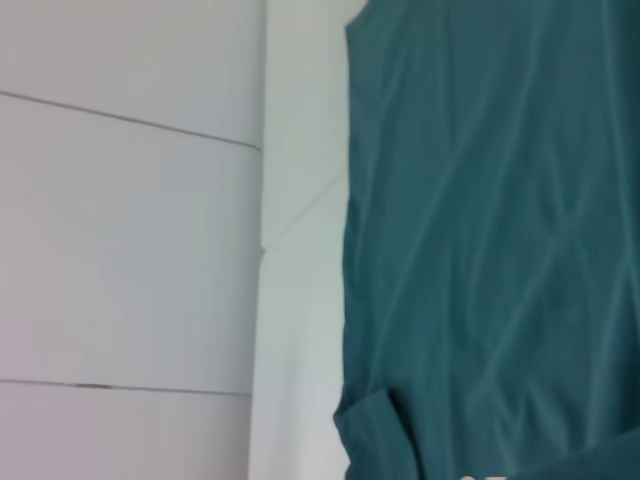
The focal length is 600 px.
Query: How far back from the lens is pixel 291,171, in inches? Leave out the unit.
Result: 32.2
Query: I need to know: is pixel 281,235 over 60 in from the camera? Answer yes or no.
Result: no
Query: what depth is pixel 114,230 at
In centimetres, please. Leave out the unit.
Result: 87.6
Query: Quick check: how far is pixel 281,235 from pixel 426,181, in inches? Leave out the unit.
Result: 15.3
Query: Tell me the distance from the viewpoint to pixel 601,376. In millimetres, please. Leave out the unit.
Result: 277
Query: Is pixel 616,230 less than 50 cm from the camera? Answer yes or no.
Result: yes
